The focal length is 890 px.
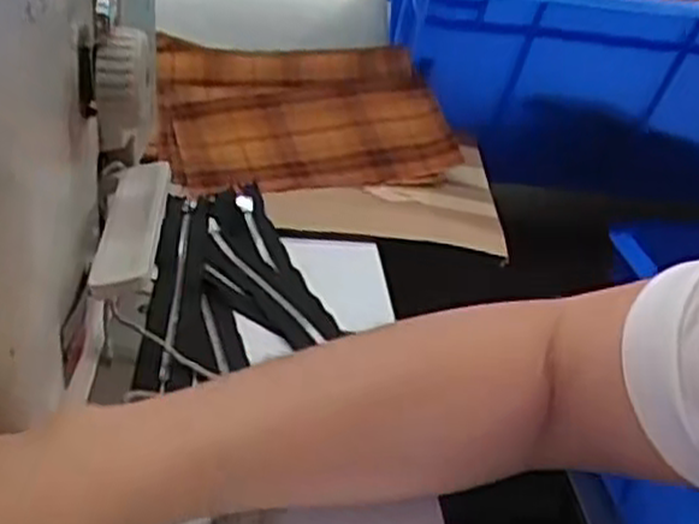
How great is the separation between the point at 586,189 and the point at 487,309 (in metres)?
0.418

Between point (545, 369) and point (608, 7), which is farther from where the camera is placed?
point (608, 7)

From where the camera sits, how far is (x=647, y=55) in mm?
674

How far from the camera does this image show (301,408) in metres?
0.313

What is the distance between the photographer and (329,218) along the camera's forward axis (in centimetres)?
54.3

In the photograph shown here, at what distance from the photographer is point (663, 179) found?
745 millimetres

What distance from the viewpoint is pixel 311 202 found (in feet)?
1.813

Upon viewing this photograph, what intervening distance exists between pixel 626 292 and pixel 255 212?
9.98 inches

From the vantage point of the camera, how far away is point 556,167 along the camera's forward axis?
2.494ft

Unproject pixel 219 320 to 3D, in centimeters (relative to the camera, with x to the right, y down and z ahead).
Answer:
(-6.6, 3.0, 45.1)

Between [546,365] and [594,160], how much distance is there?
16.95 inches

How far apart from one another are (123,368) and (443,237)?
22.2cm

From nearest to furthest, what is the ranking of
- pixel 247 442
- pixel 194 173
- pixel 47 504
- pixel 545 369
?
pixel 47 504, pixel 247 442, pixel 545 369, pixel 194 173

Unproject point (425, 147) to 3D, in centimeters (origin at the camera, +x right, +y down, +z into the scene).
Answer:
(5.2, -7.8, 60.9)

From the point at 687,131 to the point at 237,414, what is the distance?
0.547 meters

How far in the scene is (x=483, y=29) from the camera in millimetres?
658

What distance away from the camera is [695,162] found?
739mm

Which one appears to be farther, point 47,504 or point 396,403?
point 396,403

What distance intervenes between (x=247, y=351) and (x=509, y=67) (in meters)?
0.357

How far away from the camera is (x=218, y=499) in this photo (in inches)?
11.88

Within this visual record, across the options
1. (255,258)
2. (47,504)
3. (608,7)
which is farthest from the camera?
(608,7)

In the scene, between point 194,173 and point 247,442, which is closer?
point 247,442

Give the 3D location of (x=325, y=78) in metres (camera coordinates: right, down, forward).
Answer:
(-0.018, -0.135, 0.653)
